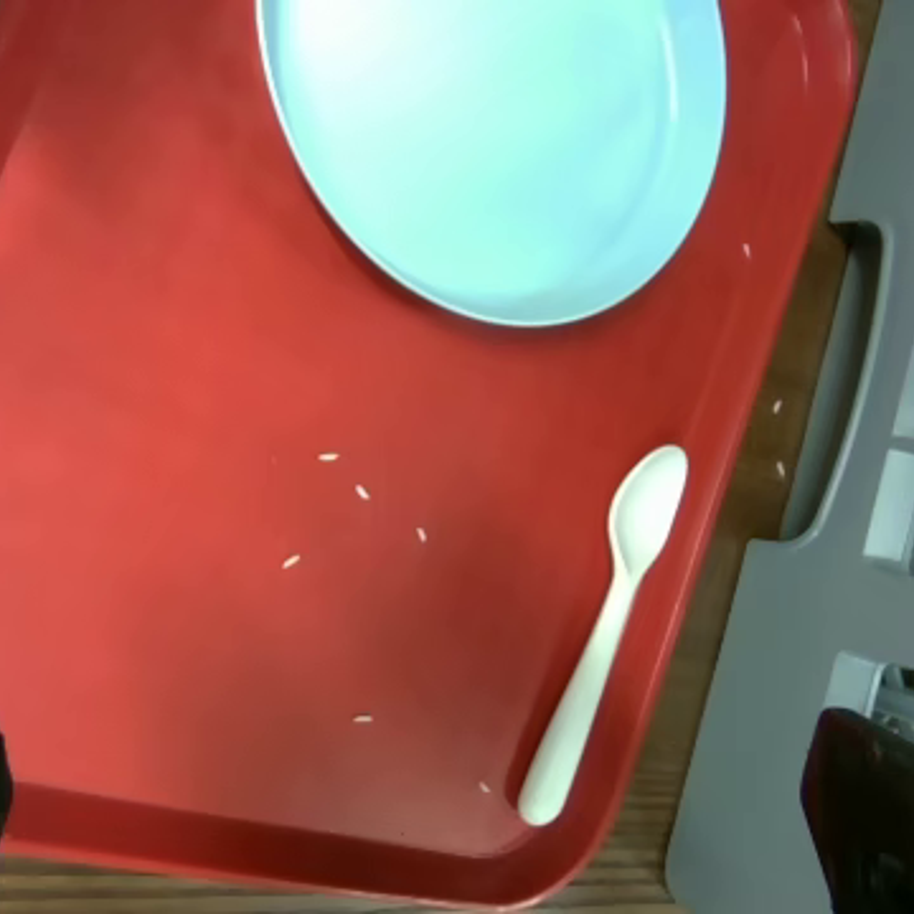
(1) Need the left-right offset of the red tray near (138, 341) wrt the fingertips. Measure in mm.
Solution: left 82
(2) How far is the red tray near (138, 341) in front of your fingers, counting only the direction they point (mm)? Leave out the unit.
Solution: 168
(3) how much do we shift the wrist sideways to center the fingers on the light blue plate near (503, 123)
Measure in mm.
Solution: right 33
(4) How far does the TCP still need to travel forward to reach the level of the white spoon near (651, 491) (mm)? Leave out the unit.
Solution: 221
(5) What distance along the pointing axis separates the jaws from the light blue plate near (503, 123) (mm)? Leave out the unit.
Solution: 248
(6) How far to the side of the end effector does the white spoon near (651, 491) lie (mm)?
Solution: right 96
